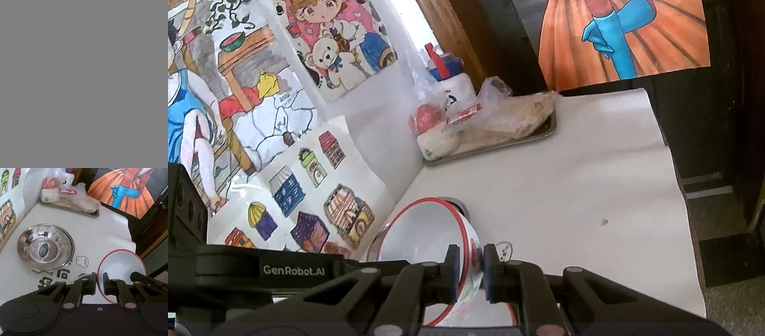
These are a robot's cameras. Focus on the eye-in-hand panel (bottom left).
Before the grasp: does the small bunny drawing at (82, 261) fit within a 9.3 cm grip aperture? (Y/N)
Y
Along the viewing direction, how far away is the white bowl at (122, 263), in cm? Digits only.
17.8
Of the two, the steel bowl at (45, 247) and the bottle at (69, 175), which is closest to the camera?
steel bowl
